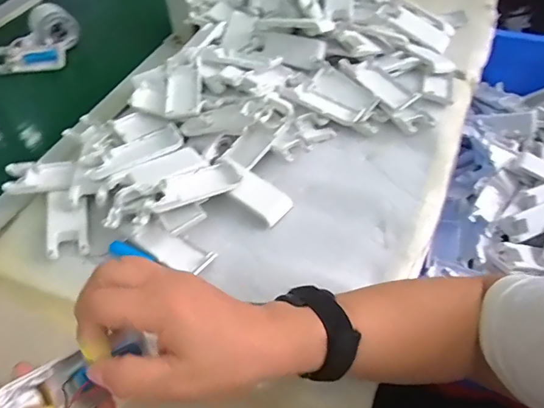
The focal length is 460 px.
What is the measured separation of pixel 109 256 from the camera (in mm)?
452

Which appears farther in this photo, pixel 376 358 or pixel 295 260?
pixel 295 260

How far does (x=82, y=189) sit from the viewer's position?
0.48 m

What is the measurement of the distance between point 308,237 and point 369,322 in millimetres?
150

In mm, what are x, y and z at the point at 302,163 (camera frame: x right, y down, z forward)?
(34, -46, 515)

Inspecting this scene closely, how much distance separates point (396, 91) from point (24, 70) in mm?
532

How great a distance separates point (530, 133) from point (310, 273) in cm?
48.9

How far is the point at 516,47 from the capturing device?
742 millimetres

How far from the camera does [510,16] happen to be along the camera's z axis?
2.954 feet

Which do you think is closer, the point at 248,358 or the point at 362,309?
the point at 248,358

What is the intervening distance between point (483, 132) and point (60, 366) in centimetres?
64.6

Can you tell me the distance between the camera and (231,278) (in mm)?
440

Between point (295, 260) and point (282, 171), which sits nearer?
point (295, 260)

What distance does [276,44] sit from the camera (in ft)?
1.98

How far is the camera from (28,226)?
1.545 feet

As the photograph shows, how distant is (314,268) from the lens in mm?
445

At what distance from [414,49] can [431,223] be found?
0.885ft

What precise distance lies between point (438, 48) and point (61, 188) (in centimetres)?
52.1

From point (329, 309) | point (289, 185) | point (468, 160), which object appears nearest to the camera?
point (329, 309)

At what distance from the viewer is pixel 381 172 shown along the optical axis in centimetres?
52.0

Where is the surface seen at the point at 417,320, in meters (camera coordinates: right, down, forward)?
(0.104, 0.084, 0.328)

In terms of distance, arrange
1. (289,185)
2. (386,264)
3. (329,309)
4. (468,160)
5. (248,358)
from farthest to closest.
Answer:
1. (468,160)
2. (289,185)
3. (386,264)
4. (329,309)
5. (248,358)

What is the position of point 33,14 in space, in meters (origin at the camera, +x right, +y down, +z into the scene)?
(-0.355, -0.282, 0.677)
